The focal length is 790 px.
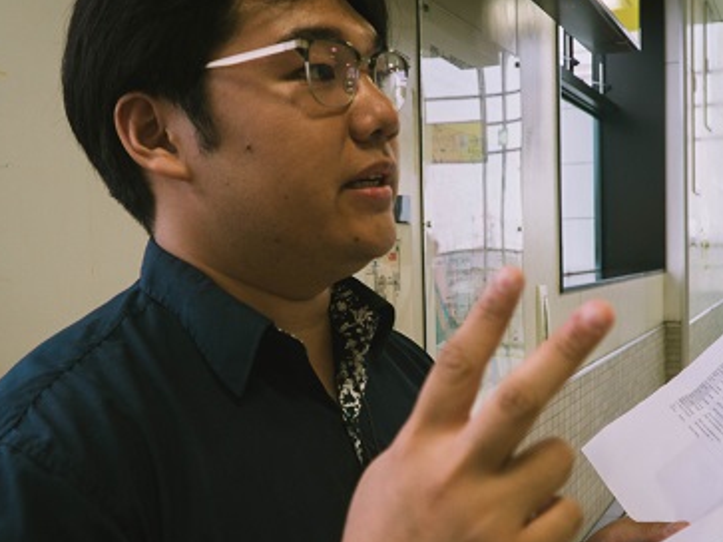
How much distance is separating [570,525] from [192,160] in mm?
595

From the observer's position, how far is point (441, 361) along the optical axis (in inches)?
20.6

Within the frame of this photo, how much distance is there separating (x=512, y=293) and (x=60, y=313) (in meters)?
1.01

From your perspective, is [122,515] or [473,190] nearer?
[122,515]

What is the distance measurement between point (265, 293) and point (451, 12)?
1847 millimetres

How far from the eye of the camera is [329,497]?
0.83 metres

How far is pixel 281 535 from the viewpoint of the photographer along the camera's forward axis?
2.51 feet

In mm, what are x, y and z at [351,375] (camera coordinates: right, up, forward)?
(-12, -136, 1021)

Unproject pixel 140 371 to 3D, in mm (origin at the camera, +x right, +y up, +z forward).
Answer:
(-217, -100, 795)

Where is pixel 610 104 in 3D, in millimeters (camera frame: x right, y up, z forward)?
(1863, 1244, 5836)

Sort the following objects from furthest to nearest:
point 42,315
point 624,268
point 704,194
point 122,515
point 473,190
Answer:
point 704,194 → point 624,268 → point 473,190 → point 42,315 → point 122,515

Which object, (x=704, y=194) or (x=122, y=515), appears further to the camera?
(x=704, y=194)

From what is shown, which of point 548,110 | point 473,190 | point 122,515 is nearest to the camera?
point 122,515

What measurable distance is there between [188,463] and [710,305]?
764cm

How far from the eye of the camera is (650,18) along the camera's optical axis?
590cm

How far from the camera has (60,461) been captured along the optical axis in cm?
67

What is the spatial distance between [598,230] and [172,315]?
5.57 metres

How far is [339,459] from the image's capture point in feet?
2.86

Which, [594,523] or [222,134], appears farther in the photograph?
[594,523]

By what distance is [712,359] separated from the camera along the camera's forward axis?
3.24ft

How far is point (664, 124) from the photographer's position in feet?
18.9

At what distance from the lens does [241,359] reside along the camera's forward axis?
835 millimetres

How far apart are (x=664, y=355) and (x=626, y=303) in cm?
139
